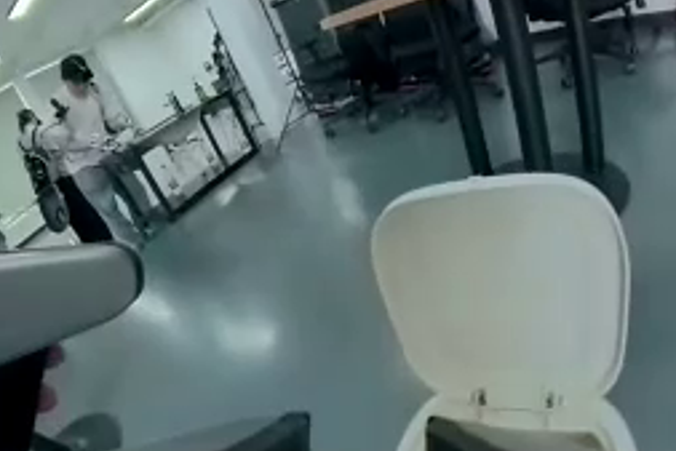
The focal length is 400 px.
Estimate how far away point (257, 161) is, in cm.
282.5
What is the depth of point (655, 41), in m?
2.072
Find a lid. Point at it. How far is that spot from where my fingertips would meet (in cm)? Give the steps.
Where the fingertips would meet: at (335, 419), depth ≈ 10.7 cm
Lid: at (500, 276), depth ≈ 28.6 cm
Ahead = object depth - fingertip depth = 28.6 - 10.7 = 17.9 cm
Right of the fingertips ≈ 11.0 cm
Down from the fingertips ≈ -2.0 cm
Distance = √(ahead² + right² + down²) = √(17.9² + 11.0² + (-2.0)²) = 21.1 cm
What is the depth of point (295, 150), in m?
2.683
